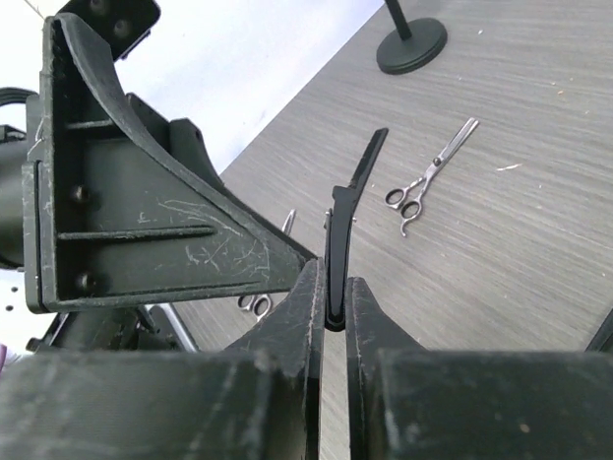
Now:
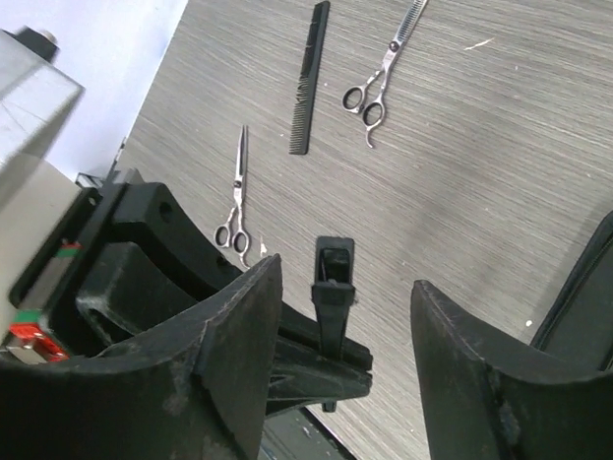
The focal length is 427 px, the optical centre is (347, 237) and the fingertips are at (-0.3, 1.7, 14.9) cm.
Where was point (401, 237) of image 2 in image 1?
[420, 316]
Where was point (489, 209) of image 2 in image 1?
[507, 296]
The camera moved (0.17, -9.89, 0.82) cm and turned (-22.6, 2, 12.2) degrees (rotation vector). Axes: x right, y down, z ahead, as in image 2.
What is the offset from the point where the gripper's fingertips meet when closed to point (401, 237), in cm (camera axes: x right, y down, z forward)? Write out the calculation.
Match in image 1: (420, 316)
Lens distortion: small
Corrected for the turn = (420, 316) rotated by (22.6, -2, -12.2) degrees = (402, 131)
Disparity in y = 131 - 237 = -106 px
Pixels from centre = 131 - 237 = -106 px
Depth = (focal length * move down - pixels from centre * move ahead) / disparity = (427 * (-9.89) - (-106) * 0.82) / (-106) = (-4223.03 - (-86.92)) / (-106) = -4136.11 / (-106) = 39.0 cm
Right of the camera = (x - centre x) * depth / focal length = (401 - 347) * 39.0 / 427 = 4.9 cm
Down from the camera = (y - centre y) * depth / focal length = (237 - 237) * 39.0 / 427 = 0.0 cm
Offset = (right, down, depth) - fingertips = (4.9, 0.0, 39.0) - (-0.3, 1.7, 14.9) = (5.2, -1.7, 24.1) cm
Would the fingertips close on that exact spot? no
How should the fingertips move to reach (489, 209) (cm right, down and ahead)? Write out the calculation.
Match in image 1: (507, 296)
Lens distortion: small
Corrected for the turn = (507, 296) rotated by (22.6, -2, -12.2) degrees = (487, 91)
Disparity in y = 91 - 209 = -118 px
Pixels from centre = 91 - 237 = -146 px
Depth = (focal length * move down - pixels from centre * move ahead) / disparity = (427 * (-9.89) - (-146) * 0.82) / (-118) = (-4223.03 - (-119.72)) / (-118) = -4103.31 / (-118) = 34.8 cm
Right of the camera = (x - centre x) * depth / focal length = (489 - 347) * 34.8 / 427 = 11.6 cm
Down from the camera = (y - centre y) * depth / focal length = (209 - 237) * 34.8 / 427 = -2.3 cm
Offset = (right, down, depth) - fingertips = (11.6, -2.3, 34.8) - (-0.3, 1.7, 14.9) = (11.9, -4.0, 19.9) cm
Would the fingertips close on that exact spot? no
